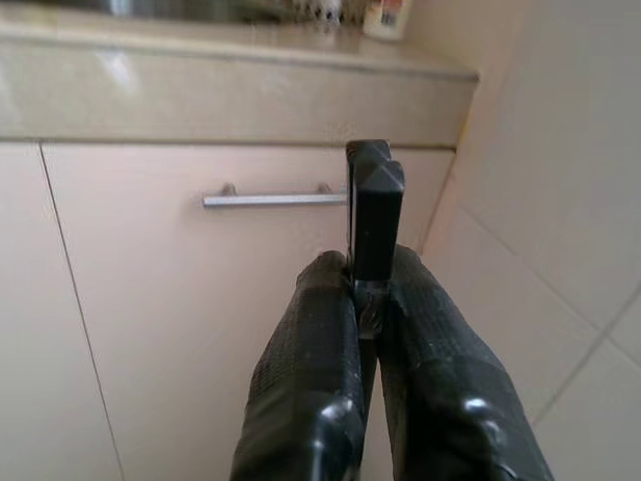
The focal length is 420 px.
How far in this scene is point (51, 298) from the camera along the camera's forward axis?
0.42 meters

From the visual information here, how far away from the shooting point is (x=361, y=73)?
1.204 ft

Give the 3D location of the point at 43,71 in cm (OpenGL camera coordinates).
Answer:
(-20.0, 12.2, -30.2)

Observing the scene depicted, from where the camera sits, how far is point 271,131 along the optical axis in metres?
0.38

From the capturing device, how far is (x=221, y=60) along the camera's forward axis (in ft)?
1.09

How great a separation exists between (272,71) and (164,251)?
20.7 centimetres

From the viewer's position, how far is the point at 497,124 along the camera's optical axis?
40.3 cm

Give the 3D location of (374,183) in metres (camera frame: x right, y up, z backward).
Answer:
(0.009, 0.009, -0.068)

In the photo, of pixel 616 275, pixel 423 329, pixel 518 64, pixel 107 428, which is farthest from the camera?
pixel 107 428

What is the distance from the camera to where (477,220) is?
1.431ft

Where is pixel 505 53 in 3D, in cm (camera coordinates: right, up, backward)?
(17.3, 17.5, -39.0)

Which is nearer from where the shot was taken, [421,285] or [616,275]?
[421,285]

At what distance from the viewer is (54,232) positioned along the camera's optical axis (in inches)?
14.99

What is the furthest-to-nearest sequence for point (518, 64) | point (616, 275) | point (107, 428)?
point (107, 428) > point (518, 64) > point (616, 275)

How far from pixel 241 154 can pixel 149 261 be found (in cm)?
14.8

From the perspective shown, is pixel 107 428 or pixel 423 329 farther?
pixel 107 428

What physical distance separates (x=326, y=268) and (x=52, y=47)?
0.32 meters

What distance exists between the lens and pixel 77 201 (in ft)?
1.21

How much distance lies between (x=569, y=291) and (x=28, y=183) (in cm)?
45.1

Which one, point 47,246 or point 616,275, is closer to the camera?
point 616,275

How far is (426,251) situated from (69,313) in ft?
1.33

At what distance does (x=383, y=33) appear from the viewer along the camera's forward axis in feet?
1.54

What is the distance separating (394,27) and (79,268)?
1.371 feet
